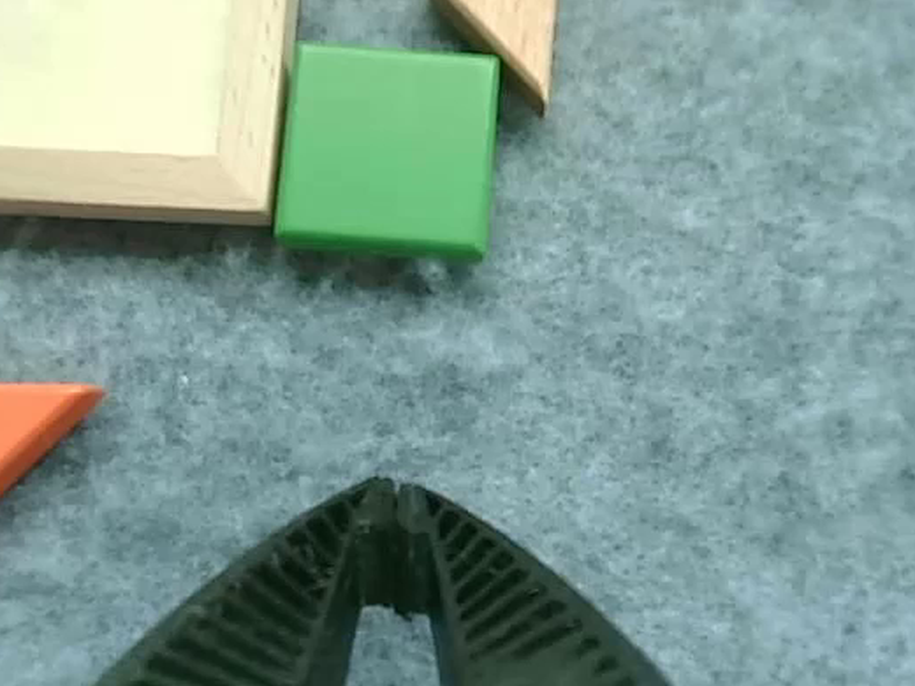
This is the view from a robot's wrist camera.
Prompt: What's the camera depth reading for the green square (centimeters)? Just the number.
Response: 13.2

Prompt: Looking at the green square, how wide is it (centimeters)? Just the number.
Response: 3.5

